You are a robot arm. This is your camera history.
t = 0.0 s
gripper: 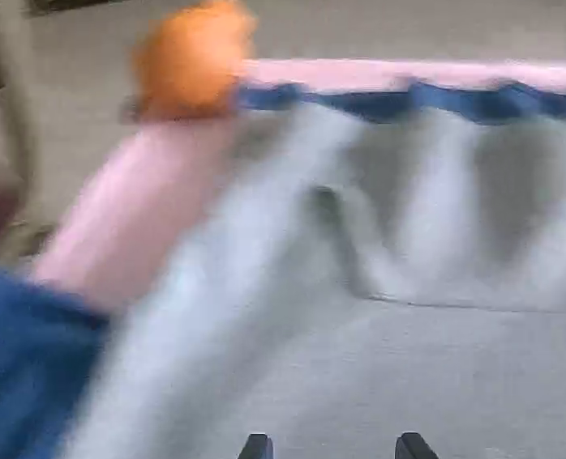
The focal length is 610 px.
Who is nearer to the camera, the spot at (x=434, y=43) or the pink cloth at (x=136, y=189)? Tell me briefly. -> It looks like the pink cloth at (x=136, y=189) is nearer.
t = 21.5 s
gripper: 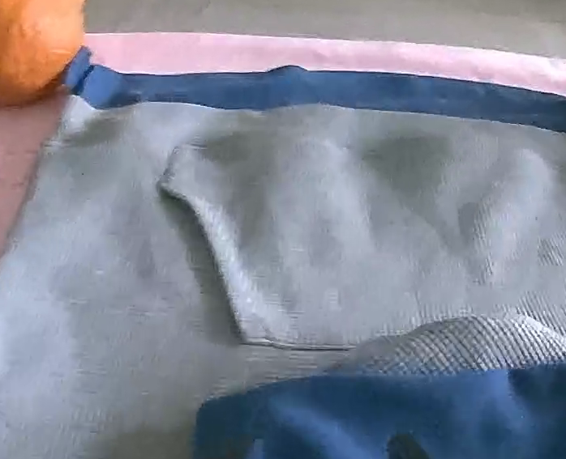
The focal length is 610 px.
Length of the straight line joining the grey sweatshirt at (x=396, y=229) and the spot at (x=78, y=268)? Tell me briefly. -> 16.1 centimeters or so.
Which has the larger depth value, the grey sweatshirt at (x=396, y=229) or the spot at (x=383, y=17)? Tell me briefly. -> The spot at (x=383, y=17) is the farther one.
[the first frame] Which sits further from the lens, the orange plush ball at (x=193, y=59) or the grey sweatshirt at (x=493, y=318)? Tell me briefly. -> The orange plush ball is the more distant one.
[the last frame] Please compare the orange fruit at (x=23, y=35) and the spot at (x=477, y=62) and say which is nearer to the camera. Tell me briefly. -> The orange fruit at (x=23, y=35) is closer.
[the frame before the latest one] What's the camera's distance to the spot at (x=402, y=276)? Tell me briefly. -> The camera is 33.4 centimeters from the spot at (x=402, y=276).
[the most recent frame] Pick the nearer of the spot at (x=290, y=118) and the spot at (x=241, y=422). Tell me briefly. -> The spot at (x=241, y=422), it seems.
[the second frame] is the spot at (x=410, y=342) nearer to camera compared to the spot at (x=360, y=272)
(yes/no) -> yes
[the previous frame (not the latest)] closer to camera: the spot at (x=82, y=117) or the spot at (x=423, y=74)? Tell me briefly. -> The spot at (x=423, y=74) is nearer.
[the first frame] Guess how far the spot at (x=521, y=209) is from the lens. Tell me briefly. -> Looks like 36.4 centimeters.
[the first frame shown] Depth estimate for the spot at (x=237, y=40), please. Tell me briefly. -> Its depth is about 50.8 centimeters.
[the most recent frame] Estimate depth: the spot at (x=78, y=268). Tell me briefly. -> Depth: 28.1 centimeters.
